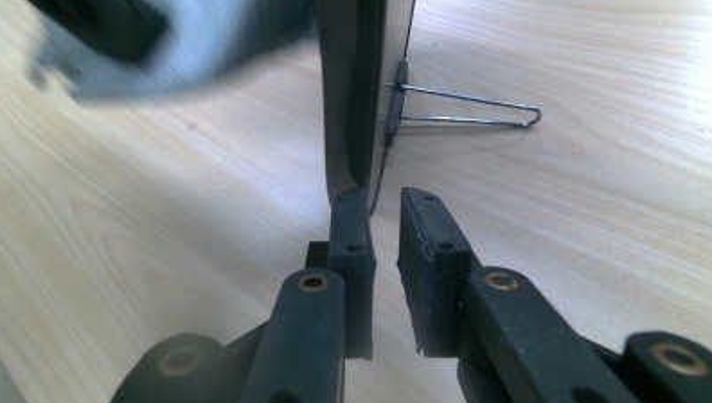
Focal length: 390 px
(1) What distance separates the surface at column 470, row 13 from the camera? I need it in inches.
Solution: 10.1
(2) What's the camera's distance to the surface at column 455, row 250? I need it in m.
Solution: 0.076
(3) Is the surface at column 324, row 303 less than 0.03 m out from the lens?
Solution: no
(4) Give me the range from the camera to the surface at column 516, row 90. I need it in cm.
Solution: 21.6
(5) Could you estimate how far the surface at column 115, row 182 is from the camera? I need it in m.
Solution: 0.231
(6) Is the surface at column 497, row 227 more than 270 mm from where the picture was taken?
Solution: no
